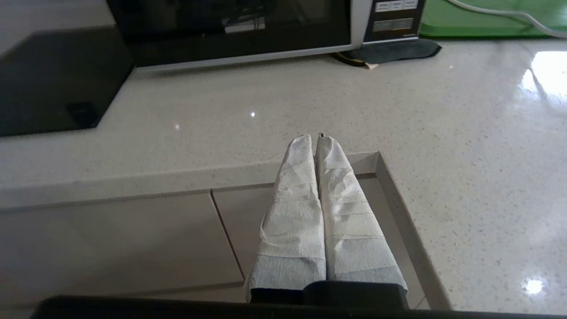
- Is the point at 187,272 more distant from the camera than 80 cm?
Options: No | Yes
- No
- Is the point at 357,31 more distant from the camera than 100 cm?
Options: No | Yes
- No
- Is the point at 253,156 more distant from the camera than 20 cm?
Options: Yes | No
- Yes
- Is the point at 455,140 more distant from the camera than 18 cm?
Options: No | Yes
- Yes
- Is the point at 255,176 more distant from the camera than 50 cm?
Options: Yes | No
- No
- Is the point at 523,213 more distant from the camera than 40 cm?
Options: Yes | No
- No
